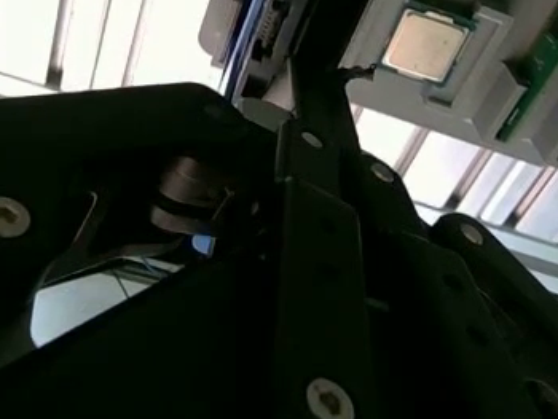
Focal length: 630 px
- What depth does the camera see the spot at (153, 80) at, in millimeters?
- 331 millimeters
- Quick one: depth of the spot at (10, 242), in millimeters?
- 75 millimeters
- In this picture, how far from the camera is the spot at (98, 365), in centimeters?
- 6.8 centimeters
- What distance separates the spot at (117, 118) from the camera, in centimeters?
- 10.3 centimeters
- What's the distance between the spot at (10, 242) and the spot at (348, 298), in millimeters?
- 42 millimeters
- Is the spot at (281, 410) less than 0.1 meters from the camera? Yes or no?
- yes
